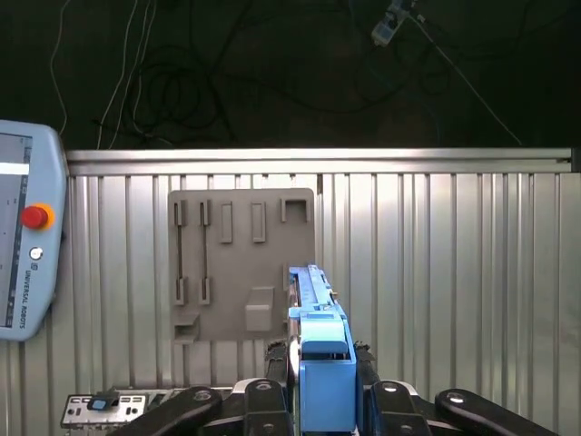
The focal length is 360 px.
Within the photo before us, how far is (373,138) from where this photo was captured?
4.465 feet

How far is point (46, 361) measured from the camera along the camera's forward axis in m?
0.520

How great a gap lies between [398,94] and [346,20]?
33.7 cm

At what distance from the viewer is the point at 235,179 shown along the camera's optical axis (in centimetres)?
52.3

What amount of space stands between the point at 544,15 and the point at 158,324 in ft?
5.648

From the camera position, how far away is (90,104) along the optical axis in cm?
134.8

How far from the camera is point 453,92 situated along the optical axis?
1363 mm

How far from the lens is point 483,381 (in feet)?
1.765

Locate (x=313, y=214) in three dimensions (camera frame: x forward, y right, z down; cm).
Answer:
(52.1, 3.4, -1.1)

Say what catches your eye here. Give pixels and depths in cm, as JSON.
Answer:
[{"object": "ribbed silver table", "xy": [454, 273], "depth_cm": 53.4}]

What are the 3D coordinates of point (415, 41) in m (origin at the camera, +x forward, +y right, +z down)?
(1.348, 0.473, -0.685)

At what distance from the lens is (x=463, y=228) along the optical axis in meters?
0.533

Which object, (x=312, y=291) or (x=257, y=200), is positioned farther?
(x=257, y=200)

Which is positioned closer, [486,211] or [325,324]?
[325,324]

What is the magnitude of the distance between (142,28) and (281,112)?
2.015 ft

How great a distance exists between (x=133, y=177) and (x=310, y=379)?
467mm

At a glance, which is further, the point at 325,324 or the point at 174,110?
the point at 174,110

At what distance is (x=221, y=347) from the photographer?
525mm
